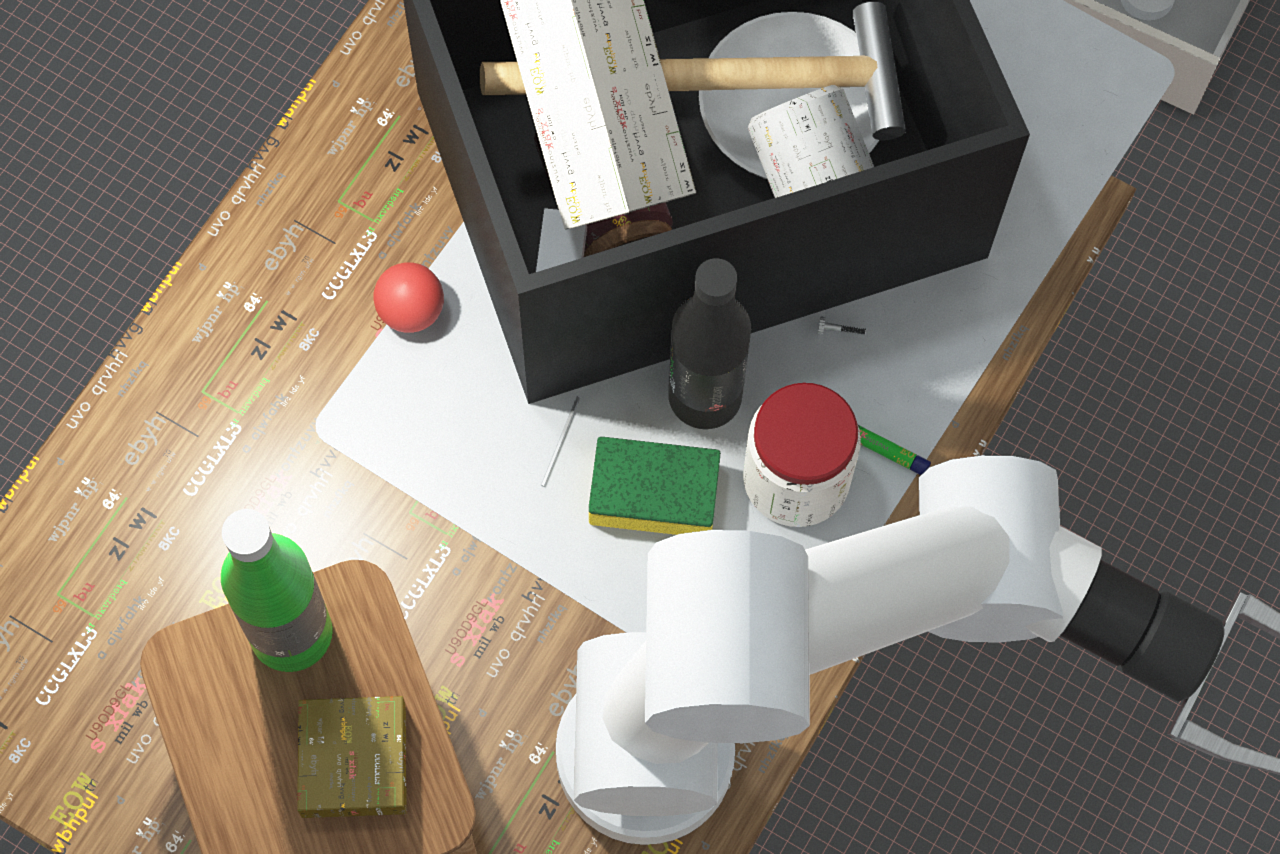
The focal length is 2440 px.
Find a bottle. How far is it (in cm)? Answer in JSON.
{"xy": [709, 349], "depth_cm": 182.2}
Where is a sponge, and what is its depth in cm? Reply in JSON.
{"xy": [653, 486], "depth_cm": 191.0}
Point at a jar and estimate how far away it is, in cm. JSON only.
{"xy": [801, 454], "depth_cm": 184.0}
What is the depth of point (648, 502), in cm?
190.5
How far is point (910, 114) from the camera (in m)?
2.063
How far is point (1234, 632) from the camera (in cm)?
269.8
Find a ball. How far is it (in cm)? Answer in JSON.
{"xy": [408, 297], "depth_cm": 194.3}
